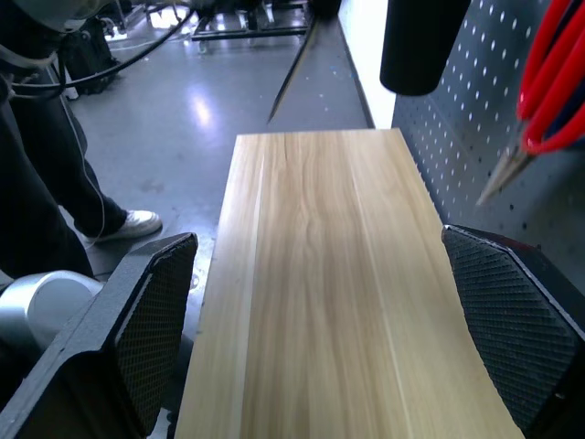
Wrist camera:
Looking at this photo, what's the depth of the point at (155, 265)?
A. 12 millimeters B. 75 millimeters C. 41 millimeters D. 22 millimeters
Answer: B
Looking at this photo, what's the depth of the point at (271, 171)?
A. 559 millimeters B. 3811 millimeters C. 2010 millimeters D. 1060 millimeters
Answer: A
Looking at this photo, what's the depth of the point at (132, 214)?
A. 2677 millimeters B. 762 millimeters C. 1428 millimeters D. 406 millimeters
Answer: C
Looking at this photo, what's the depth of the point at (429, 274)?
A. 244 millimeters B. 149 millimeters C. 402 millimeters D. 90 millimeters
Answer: C
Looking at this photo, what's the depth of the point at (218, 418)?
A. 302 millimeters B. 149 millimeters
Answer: A
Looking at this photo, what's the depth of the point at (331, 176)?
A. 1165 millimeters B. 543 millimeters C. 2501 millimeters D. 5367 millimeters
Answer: B
